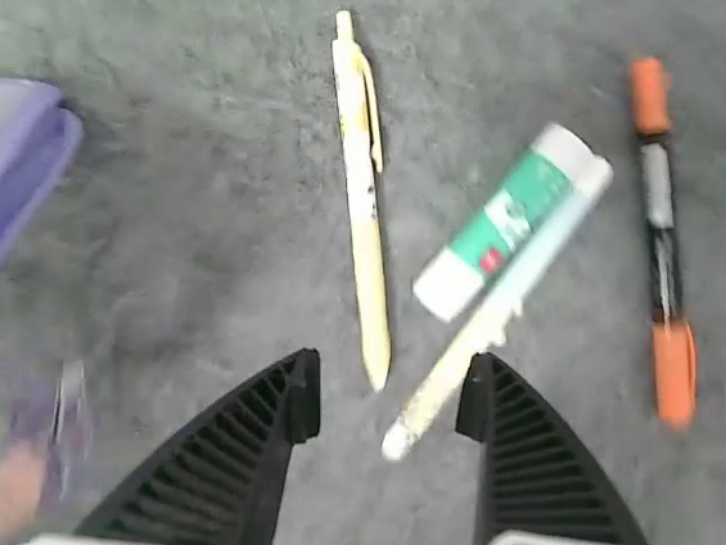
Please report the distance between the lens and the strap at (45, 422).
I'd estimate 24.9 cm.
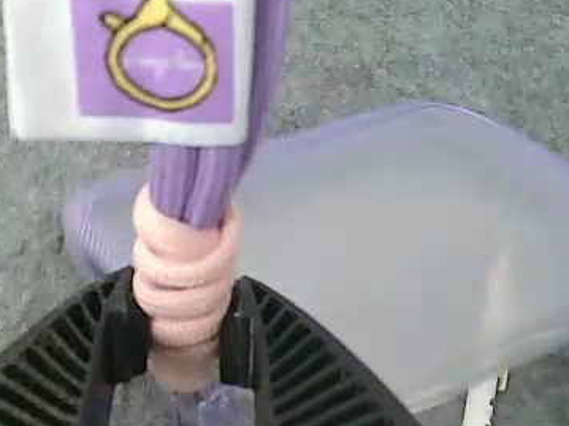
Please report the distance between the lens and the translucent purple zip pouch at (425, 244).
I'd estimate 30.9 cm.
